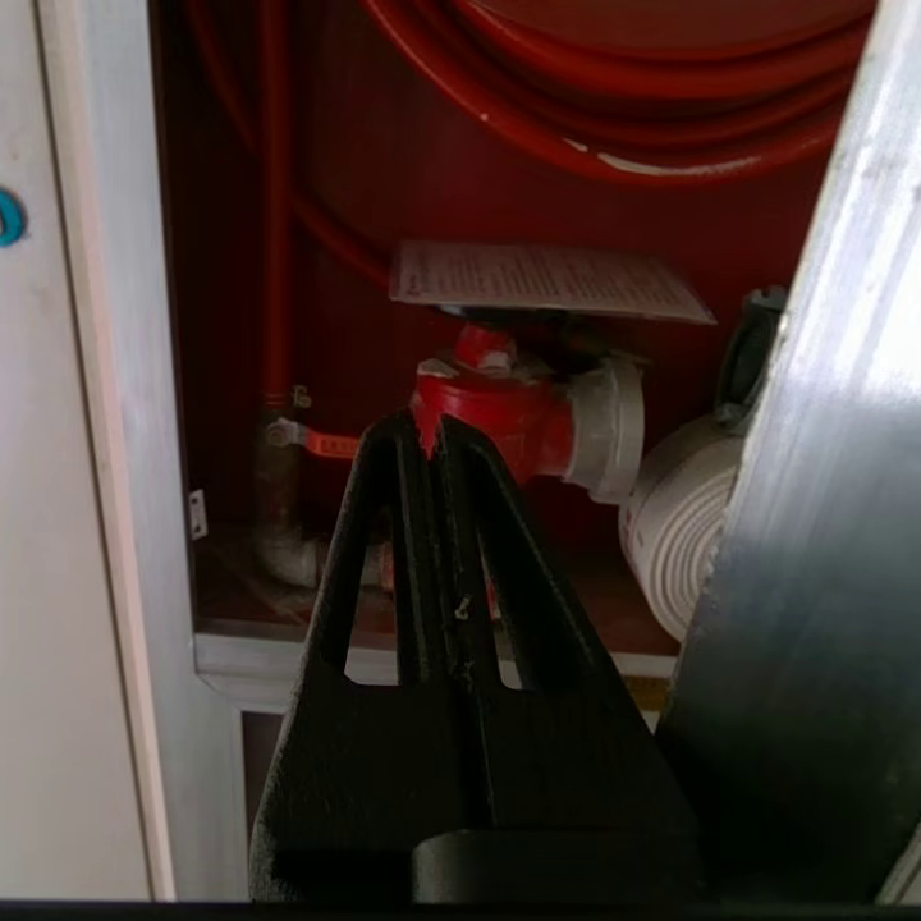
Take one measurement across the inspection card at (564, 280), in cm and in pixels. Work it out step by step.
Actual size ≈ 18.6 cm
Edge pixels: (392, 268), (690, 289)
Size in pixels = √((690 - 392)² + (289 - 268)²) = 299 px
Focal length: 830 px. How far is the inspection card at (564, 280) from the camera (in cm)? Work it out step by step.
Distance from the camera = focal length · actual size / size in pixels = 830 · 18.6 / 299 = 51.6 cm
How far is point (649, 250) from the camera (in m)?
0.601
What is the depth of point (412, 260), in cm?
56.1
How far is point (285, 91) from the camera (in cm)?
51.5
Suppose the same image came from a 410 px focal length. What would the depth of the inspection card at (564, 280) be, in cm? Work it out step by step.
Distance from the camera = focal length · actual size / size in pixels = 410 · 18.6 / 299 = 25.5 cm
